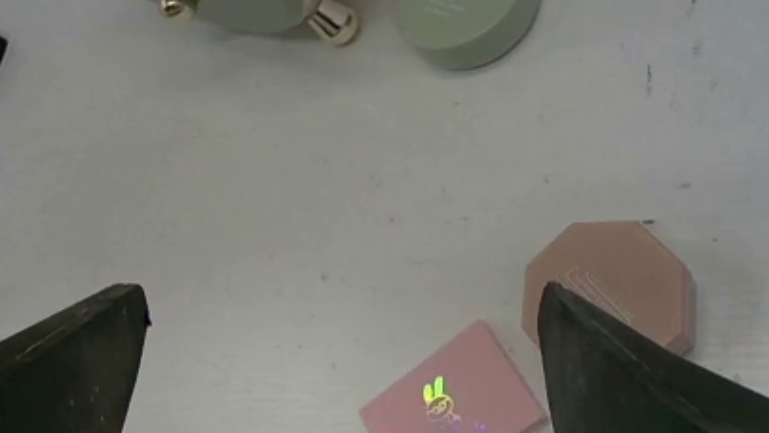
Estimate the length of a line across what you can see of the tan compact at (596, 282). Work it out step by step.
Actual size ~ 6.5 cm
Edge pixels: (527, 277), (693, 291)
Size in the image = sqrt((693 - 527)**2 + (291 - 277)**2) = 167 px
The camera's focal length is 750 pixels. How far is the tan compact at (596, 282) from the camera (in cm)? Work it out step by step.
Distance from the camera = focal length * actual size / size in the image = 750 * 6.5 / 167 = 29.2 cm
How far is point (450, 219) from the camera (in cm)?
37.0
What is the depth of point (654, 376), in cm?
9.8
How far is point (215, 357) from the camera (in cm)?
41.5
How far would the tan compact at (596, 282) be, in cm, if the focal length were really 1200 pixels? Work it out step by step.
Distance from the camera = focal length * actual size / size in the image = 1200 * 6.5 / 167 = 46.7 cm
